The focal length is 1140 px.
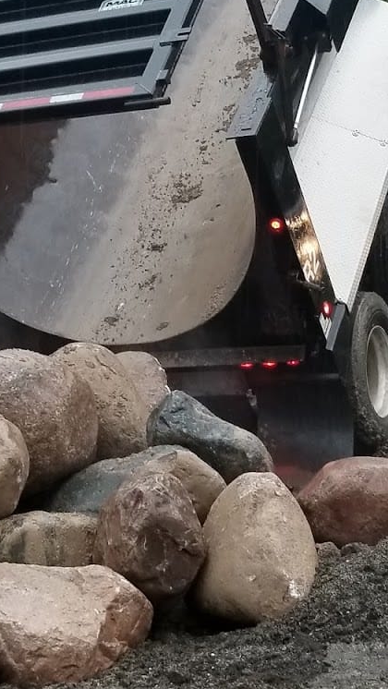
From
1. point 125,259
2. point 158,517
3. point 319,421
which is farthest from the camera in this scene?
point 125,259

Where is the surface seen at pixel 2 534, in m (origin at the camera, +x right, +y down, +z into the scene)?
(-0.60, 0.60, 3.62)

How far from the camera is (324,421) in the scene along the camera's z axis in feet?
16.5

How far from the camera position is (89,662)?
3.28 m

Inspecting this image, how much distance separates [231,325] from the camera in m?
5.02

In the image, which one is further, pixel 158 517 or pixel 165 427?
pixel 165 427

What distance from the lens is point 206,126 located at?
21.3 ft

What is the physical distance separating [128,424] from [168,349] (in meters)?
0.94

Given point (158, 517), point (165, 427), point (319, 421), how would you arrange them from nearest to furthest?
point (158, 517) → point (165, 427) → point (319, 421)

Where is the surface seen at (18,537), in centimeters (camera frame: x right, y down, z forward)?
(-55, 61, 363)

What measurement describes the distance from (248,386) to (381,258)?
1484mm

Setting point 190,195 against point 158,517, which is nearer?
point 158,517

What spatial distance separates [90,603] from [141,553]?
0.85 feet

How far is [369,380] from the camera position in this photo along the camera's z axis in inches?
208

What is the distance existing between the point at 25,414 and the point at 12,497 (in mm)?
308

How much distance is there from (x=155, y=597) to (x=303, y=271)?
1.62 m

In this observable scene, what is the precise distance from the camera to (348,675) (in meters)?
3.19

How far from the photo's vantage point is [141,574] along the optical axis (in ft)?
11.7

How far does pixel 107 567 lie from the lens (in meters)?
3.57

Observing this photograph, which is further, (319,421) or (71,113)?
(319,421)

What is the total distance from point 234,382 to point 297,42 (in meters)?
1.51

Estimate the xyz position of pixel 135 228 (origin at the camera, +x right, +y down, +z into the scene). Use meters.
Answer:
(-0.32, -0.62, 6.12)

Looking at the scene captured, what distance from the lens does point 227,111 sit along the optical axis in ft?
21.4
